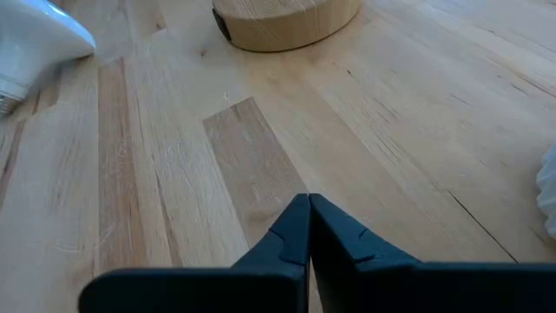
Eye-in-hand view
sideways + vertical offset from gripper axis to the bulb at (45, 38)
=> Left 25.1 centimeters / up 6.9 centimeters.
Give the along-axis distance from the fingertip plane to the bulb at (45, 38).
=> Approximately 21.1 centimeters.
